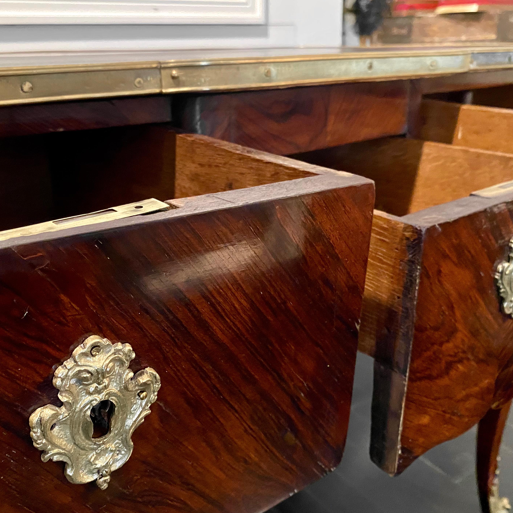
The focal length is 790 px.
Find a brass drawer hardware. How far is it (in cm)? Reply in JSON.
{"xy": [84, 219], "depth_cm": 36.2}
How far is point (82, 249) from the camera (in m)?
0.336
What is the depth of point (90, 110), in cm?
51.9
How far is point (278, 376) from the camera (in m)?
0.414
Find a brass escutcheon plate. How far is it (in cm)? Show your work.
Position in the image: (81, 405)
Edges: (66, 477), (122, 343)
Apparent size = sqrt((122 - 66)^2 + (477 - 343)^2) = 145 px
Physical size: about 6.6 cm
Distance = focal length * physical size / apparent size = 790 * 6.6 / 145 = 36.0 cm
